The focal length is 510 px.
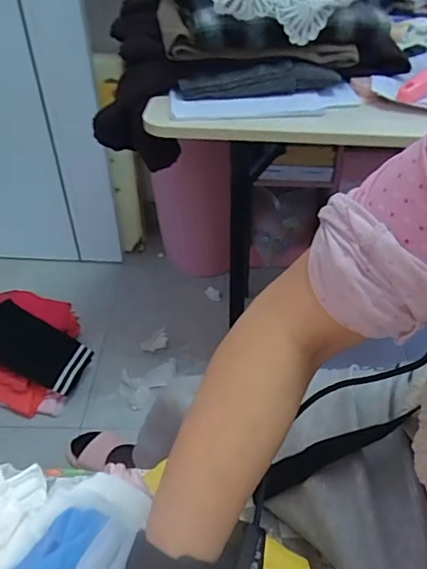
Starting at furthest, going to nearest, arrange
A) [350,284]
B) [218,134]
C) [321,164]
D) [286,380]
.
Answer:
[321,164]
[218,134]
[286,380]
[350,284]

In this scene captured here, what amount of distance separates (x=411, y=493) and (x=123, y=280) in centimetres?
123.8

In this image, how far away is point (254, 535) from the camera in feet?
1.148

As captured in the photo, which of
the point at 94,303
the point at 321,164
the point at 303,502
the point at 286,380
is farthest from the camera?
the point at 94,303

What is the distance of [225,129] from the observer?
2.127 ft

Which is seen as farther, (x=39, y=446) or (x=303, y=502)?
(x=39, y=446)

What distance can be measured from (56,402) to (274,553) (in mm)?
887

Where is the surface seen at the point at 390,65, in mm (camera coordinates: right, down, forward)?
(257, -320, 720)

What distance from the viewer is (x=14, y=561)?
362 mm

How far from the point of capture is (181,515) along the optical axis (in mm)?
308

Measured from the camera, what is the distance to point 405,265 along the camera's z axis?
0.260 metres

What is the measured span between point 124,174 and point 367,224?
4.093 ft

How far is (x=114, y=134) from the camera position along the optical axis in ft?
2.640

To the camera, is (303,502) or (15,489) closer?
(15,489)

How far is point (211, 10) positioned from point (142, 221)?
40.53 inches

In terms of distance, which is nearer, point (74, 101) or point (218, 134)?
point (218, 134)

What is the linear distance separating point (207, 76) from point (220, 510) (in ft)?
1.860

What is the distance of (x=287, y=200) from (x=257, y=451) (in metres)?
1.191

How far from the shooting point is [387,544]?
0.427m

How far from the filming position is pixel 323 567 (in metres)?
0.521

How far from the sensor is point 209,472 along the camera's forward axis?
1.031ft

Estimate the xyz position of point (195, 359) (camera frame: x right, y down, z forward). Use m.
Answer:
(-0.045, 0.192, 1.318)

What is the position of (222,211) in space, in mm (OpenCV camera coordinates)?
(24, -199, 1382)
